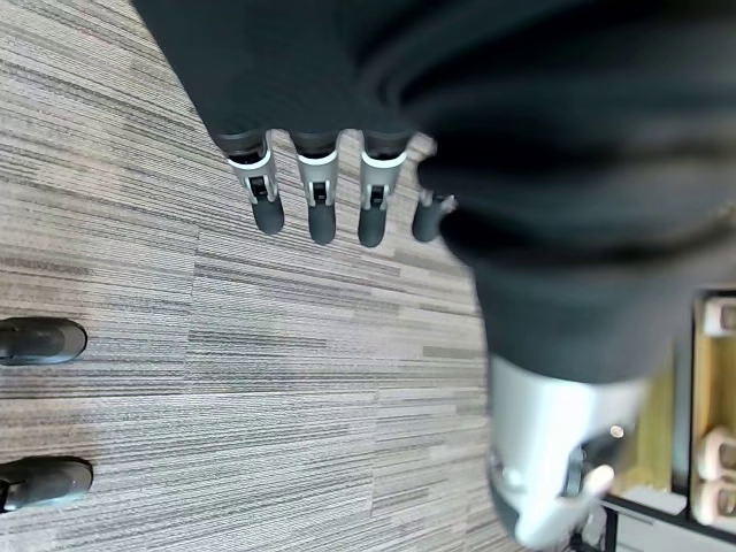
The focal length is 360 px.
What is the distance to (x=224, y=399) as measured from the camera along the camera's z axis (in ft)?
2.054

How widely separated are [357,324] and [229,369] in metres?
0.284

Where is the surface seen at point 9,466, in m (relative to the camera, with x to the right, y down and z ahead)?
(-0.461, 0.215, 0.442)

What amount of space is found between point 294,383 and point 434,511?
0.587 m

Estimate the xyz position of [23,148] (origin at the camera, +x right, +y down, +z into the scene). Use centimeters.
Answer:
(-44.4, -18.6, 44.5)

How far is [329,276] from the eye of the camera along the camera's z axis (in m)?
0.752

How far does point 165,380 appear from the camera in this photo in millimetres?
565

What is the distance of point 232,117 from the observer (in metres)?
0.081

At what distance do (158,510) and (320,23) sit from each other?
28.18 inches

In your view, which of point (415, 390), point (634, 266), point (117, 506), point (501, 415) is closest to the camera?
point (634, 266)

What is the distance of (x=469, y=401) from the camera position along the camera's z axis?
3.551ft

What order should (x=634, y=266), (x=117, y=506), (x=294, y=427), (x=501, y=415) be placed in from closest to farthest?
(x=634, y=266) → (x=501, y=415) → (x=117, y=506) → (x=294, y=427)

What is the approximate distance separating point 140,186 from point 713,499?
131.3 centimetres

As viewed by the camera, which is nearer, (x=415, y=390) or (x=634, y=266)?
(x=634, y=266)

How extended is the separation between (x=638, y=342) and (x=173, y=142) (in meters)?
0.654

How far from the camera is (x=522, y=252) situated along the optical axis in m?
0.064

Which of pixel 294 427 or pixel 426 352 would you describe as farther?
pixel 426 352

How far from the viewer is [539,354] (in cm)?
7.5

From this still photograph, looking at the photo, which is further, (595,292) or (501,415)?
(501,415)

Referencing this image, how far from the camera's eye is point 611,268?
0.191 feet

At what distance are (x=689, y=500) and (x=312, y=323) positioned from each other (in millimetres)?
994

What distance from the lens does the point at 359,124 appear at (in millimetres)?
79

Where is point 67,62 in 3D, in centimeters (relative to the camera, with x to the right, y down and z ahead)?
(-41.1, -31.2, 47.0)
